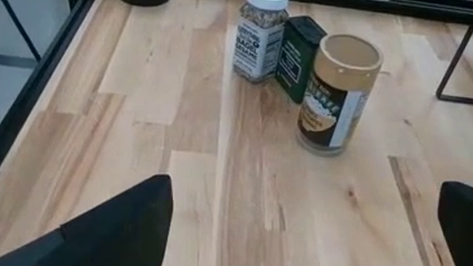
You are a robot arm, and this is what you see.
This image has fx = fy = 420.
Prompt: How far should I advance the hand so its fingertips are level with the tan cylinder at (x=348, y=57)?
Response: 28.7 centimeters

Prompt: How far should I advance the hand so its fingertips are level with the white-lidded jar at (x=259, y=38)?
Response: 36.7 centimeters

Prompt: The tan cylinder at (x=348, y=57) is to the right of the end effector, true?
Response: Yes

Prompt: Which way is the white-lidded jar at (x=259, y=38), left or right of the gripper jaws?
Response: Left

